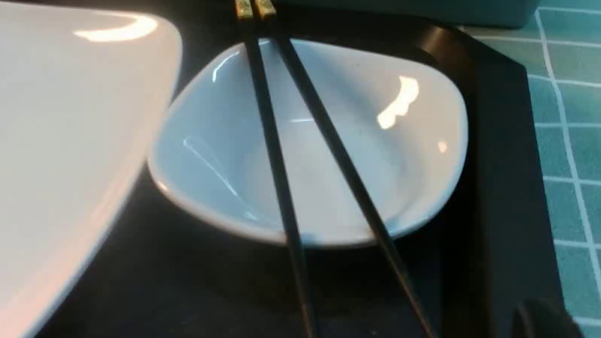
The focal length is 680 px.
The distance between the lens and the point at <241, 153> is 0.31 metres.
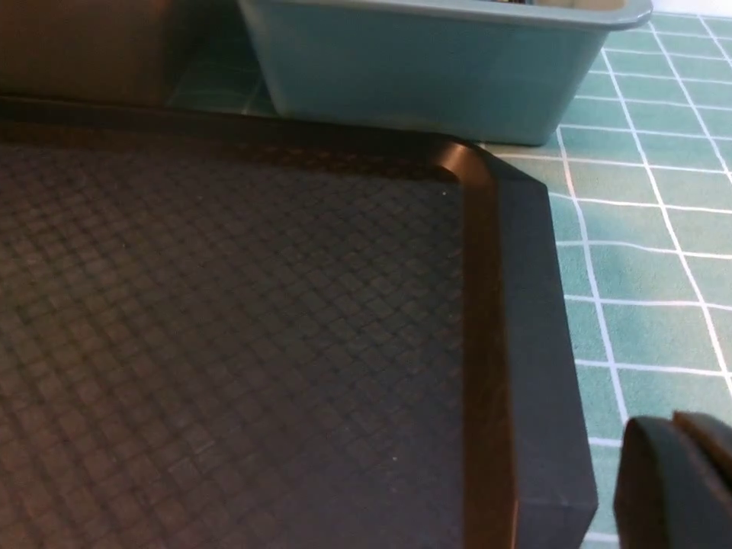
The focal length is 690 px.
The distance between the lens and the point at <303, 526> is 0.23 metres.
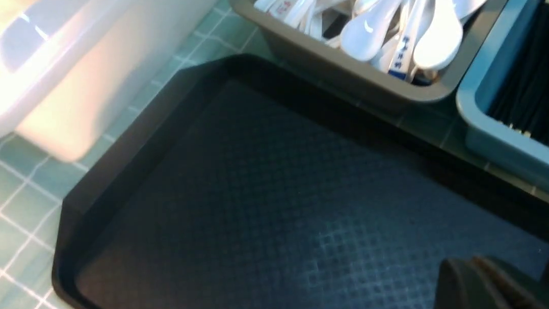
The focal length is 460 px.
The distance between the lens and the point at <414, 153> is 0.46 metres.
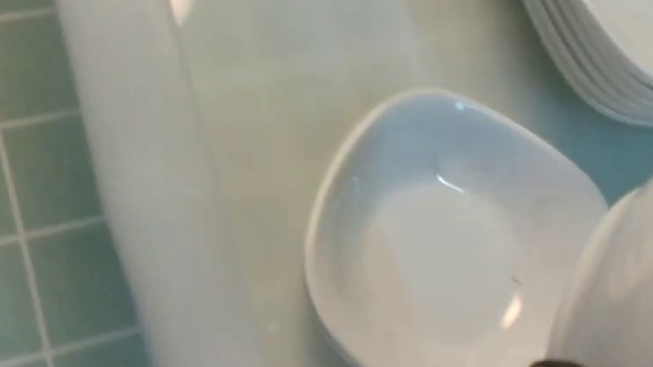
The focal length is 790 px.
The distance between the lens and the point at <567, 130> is 0.41 metres.
